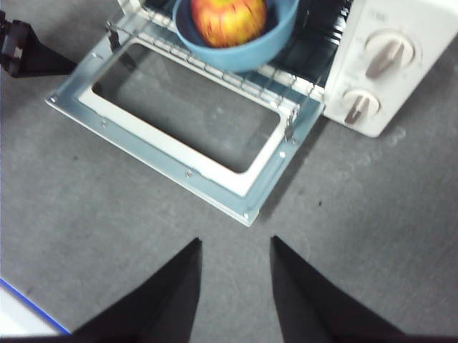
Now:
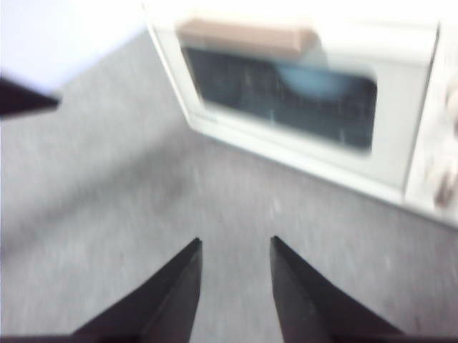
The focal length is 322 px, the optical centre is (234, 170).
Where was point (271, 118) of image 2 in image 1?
hidden
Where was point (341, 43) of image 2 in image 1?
out of view
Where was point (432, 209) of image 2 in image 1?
[343, 123]
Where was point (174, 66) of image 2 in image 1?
out of view
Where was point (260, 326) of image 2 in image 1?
[205, 210]
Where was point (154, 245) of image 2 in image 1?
[108, 145]
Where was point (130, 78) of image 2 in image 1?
out of view
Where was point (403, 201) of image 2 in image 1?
[324, 112]
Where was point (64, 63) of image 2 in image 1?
out of view
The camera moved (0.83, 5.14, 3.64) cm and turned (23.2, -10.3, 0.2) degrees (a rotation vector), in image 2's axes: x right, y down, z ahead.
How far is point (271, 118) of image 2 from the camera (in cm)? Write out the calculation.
Same point in image 1: hidden, so can't triangulate
Depth: about 36.7 cm
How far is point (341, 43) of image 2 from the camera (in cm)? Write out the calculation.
Same point in image 1: out of view, so can't triangulate
Depth: about 24.1 cm
